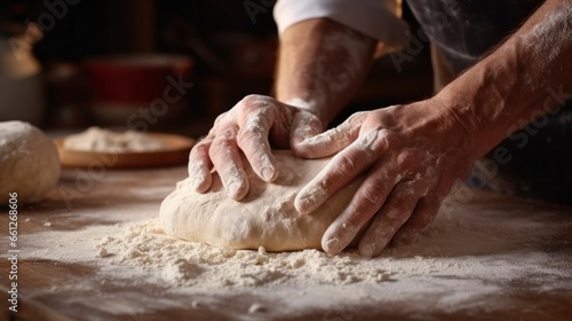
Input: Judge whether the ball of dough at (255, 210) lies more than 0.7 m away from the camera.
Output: Yes
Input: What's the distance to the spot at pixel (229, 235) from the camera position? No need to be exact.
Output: 1.4 m
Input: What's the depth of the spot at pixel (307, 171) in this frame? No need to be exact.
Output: 1.5 m
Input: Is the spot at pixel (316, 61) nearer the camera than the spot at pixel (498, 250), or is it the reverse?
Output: The spot at pixel (498, 250)
